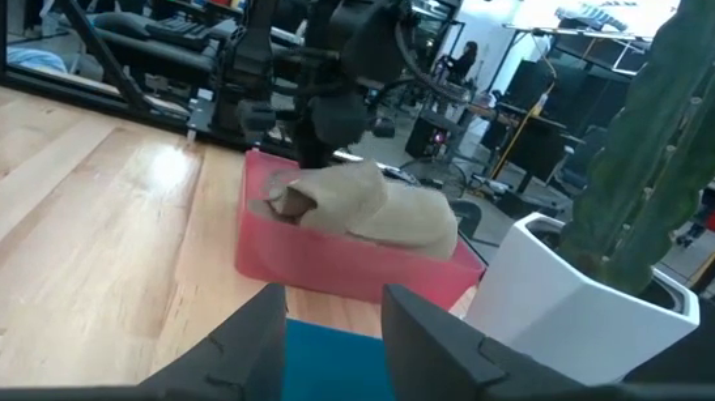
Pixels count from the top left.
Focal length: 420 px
Prompt: Operator check: the hat at pixel 386,207 left or right of TCP?
Response: Right

Prompt: Is the bin at pixel 314,259 positioned less than 60 centimetres from the arm's fingertips?
Response: Yes

Prompt: Estimate how much forward motion is left before the fingertips come level with the hat at pixel 386,207. (Unit: cm) A rough figure will do. Spell it out.
Response: Thirty-two centimetres

